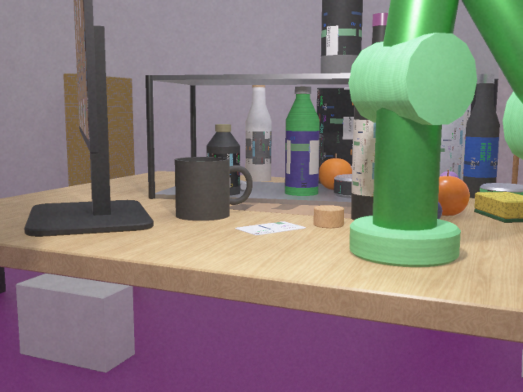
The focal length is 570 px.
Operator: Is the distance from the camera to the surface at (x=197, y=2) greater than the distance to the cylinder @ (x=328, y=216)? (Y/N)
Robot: Y
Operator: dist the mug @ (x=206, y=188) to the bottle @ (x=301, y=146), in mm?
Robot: 253
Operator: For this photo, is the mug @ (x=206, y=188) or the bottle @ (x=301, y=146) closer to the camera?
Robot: mug
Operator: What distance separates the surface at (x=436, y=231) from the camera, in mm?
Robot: 618
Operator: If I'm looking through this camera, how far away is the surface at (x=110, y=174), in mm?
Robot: 3191
